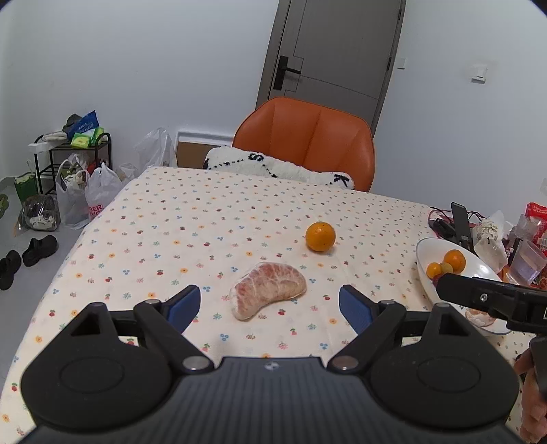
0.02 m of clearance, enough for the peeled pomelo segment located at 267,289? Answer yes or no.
no
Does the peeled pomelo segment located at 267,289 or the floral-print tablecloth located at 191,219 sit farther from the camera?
floral-print tablecloth
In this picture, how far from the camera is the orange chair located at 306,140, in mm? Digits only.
839
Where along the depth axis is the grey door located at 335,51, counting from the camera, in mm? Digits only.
1358
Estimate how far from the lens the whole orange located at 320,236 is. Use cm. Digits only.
31.6
